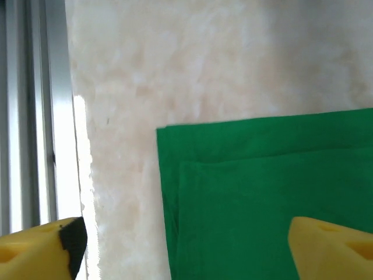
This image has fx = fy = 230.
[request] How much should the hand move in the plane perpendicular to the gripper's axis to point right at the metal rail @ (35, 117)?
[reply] 13.4 cm left, 0.5 cm up
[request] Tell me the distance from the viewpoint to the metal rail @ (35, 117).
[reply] 20.2 cm
